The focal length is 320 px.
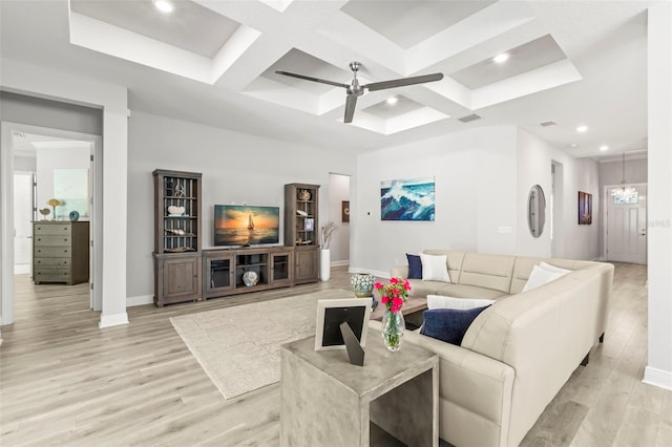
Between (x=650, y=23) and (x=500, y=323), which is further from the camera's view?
(x=650, y=23)

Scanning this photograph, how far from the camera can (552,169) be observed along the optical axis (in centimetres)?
727

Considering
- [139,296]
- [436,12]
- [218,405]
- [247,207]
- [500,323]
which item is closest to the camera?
[500,323]

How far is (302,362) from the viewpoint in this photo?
1.49 meters

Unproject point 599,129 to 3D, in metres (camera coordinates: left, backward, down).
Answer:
(-4.64, -5.63, -1.66)

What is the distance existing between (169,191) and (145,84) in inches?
66.3

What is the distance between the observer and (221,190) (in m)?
5.57

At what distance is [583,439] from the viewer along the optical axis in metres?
1.83

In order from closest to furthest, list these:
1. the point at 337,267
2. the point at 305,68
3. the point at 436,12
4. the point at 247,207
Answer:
the point at 436,12, the point at 305,68, the point at 247,207, the point at 337,267

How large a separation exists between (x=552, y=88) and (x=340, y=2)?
118 inches

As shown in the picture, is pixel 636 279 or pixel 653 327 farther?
pixel 636 279

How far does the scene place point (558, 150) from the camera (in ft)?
22.9

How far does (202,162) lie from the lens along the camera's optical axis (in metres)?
5.38

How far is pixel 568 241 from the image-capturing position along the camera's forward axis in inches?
290

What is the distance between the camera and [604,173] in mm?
9258

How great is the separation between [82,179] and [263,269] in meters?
4.79

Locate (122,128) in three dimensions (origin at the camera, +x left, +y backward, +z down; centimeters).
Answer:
(256, -382, -114)

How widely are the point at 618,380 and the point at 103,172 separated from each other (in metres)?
5.41

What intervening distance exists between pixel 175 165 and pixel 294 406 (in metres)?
4.67

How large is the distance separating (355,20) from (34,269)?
7.22 m

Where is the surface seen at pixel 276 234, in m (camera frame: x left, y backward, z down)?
(1.12, -6.03, 0.21)

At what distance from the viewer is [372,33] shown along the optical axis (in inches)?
122

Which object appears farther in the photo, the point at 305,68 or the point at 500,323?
the point at 305,68
